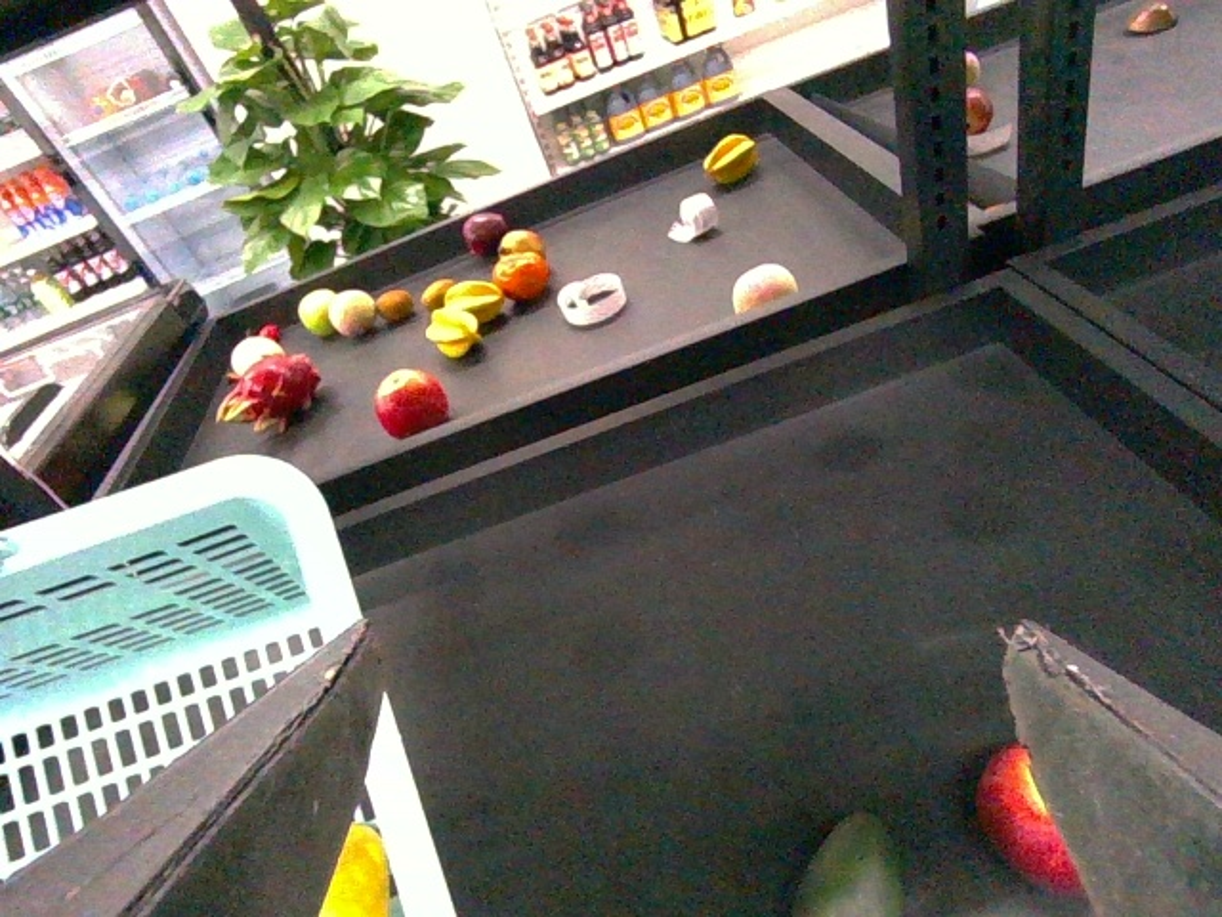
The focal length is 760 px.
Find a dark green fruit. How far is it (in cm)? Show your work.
Location: (848, 875)
Edges: (808, 864), (900, 864)
Apparent size = 900 − 808 = 92 px
Actual size ≈ 5.2 cm
Distance from the camera = focal length × actual size / apparent size = 760 × 5.2 / 92 = 43.0 cm
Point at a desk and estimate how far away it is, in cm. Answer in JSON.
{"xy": [762, 495], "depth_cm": 73.0}
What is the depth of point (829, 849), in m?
0.442
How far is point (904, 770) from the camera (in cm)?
50.4
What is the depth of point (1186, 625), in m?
0.517
